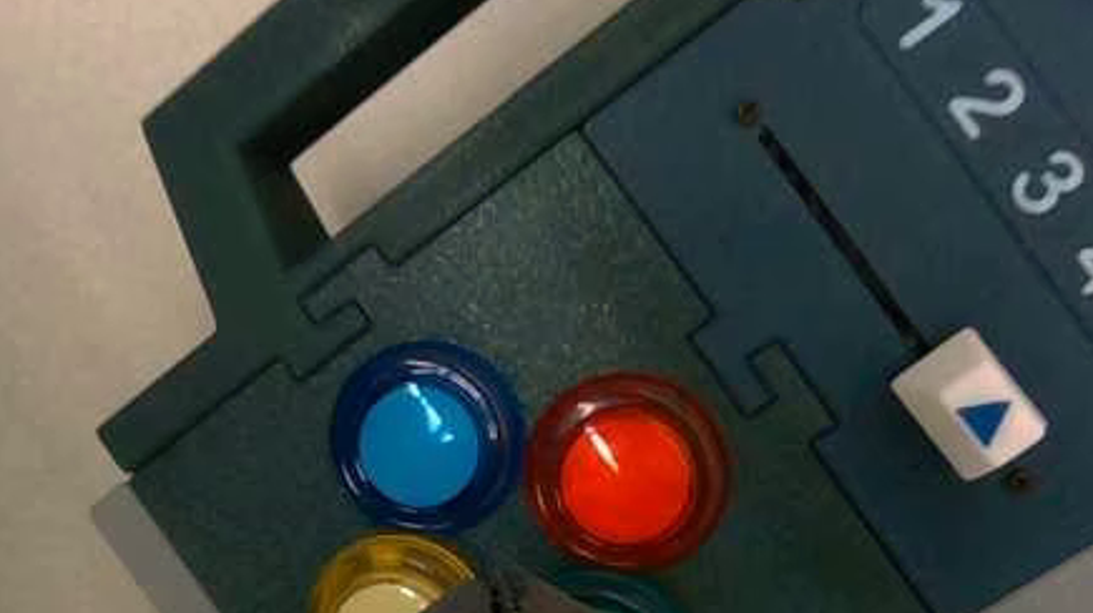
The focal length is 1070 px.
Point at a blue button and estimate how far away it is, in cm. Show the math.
Position in the image: (418, 443)
Endpoints: (376, 401), (463, 489)
Size in pixels = √((463 − 376)² + (489 − 401)²) = 124 px
Real size ≈ 2.0 cm
Distance = focal length × real size / size in pixels = 1070 × 2.0 / 124 = 17.3 cm
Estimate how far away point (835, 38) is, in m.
0.162
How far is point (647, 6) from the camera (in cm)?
16.7
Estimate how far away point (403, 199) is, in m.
0.178
